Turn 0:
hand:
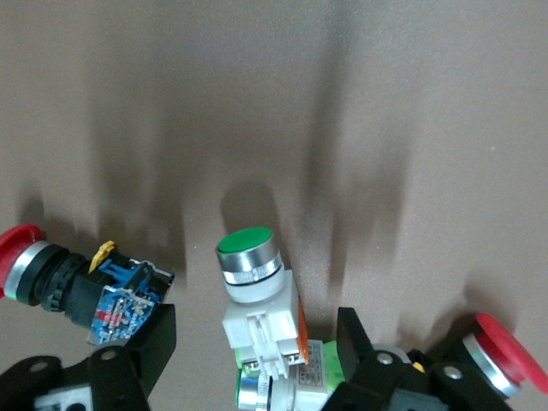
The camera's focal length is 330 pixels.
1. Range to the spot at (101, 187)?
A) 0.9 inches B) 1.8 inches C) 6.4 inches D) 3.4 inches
C
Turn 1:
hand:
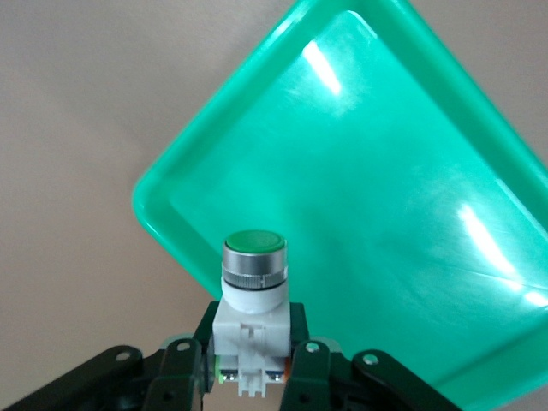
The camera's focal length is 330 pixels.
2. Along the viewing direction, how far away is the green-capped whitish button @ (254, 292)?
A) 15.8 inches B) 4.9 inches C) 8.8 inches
B
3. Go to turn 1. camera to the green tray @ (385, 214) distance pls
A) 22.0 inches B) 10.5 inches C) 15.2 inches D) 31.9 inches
B
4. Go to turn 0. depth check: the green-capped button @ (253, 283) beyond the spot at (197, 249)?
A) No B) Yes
A
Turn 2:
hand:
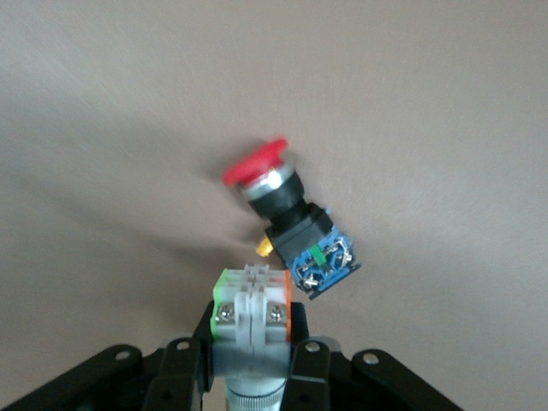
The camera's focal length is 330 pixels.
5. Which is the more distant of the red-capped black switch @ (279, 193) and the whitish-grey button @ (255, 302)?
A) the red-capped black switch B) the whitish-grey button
A
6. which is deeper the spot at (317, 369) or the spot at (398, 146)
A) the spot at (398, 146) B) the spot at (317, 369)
A
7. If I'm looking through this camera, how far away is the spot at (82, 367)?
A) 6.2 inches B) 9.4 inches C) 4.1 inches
C
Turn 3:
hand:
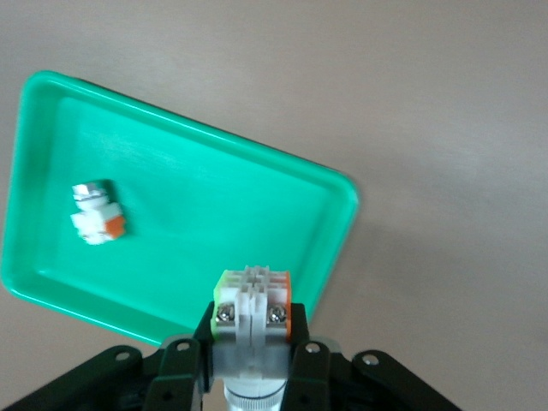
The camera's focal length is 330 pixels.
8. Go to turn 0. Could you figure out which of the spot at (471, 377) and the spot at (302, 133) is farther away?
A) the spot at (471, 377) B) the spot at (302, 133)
B
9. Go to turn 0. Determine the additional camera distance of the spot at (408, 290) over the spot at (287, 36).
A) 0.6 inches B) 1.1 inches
B
